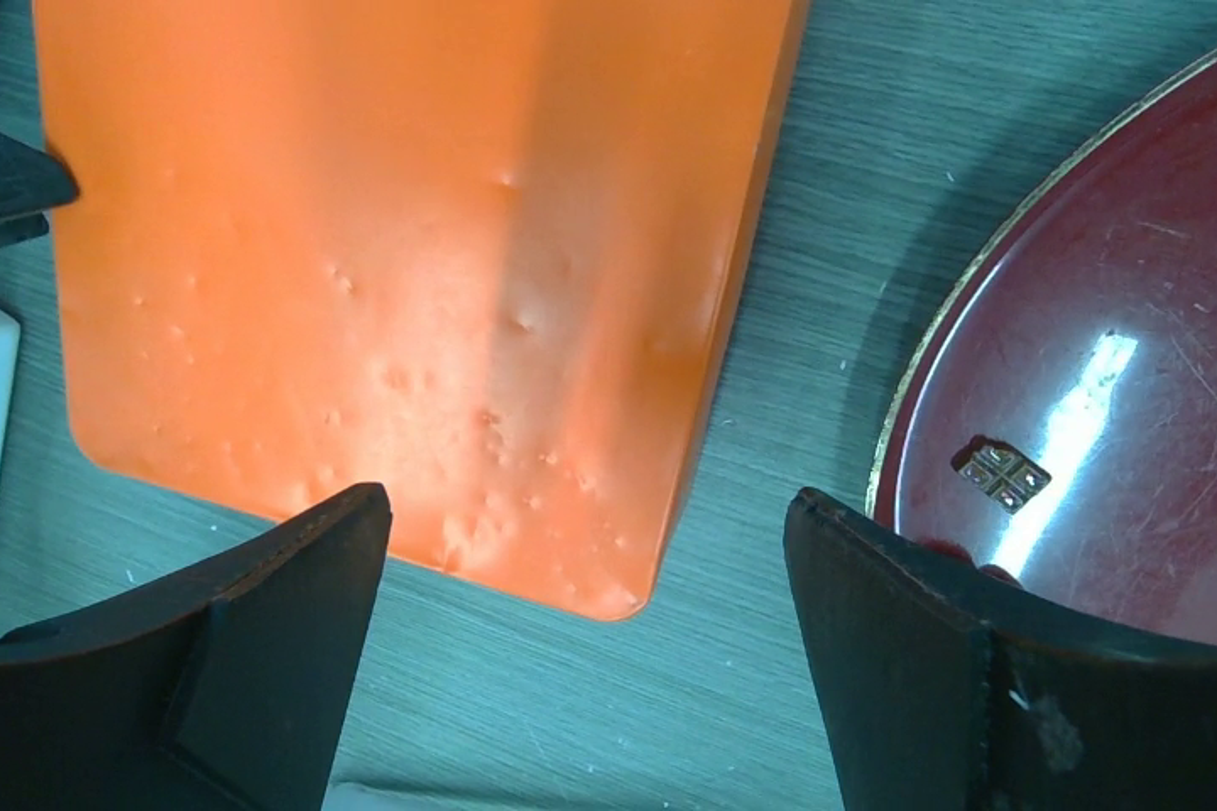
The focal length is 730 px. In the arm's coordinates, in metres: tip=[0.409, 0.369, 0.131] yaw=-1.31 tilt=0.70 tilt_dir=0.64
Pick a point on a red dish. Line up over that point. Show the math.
Red dish: pixel (1118, 355)
Spot straight below the gripper: (634, 444)
Error right in the image ~ 0.128 m
Error up in the image ~ 0.021 m
Image right, in the arm's axes = (cos(yaw), sin(yaw)) = (cos(-1.31), sin(-1.31)) = (0.258, -0.966)
Image up, in the arm's axes = (-sin(yaw), cos(yaw)) = (0.966, 0.258)
Move = error right * image right + error up * image up = 0.128 * (0.258, -0.966) + 0.021 * (0.966, 0.258) = (0.053, -0.118) m
Goal = tip + move = (0.409, 0.369) + (0.053, -0.118) = (0.462, 0.251) m
Length of the move = sqrt(0.053**2 + (-0.118)**2) = 0.129 m
Lined up before the move (within 0.02 m)? 0.129 >= 0.02, so no
